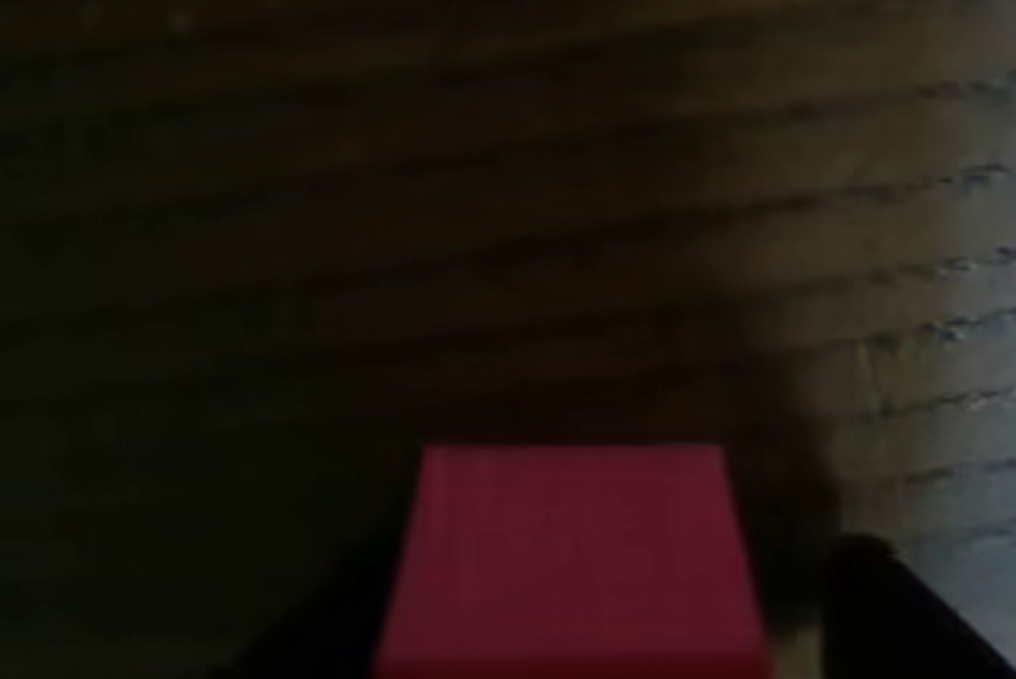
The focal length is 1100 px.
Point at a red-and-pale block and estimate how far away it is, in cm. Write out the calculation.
Position in the image: (572, 677)
Endpoints: (386, 621), (757, 621)
Span in pixels = 757 - 386 = 371 px
Real span: about 2.6 cm
Distance from the camera = focal length * real span / span in pixels = 1100 * 2.6 / 371 = 7.7 cm
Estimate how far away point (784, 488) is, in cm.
9.9
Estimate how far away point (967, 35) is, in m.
0.089
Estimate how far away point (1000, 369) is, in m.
0.097
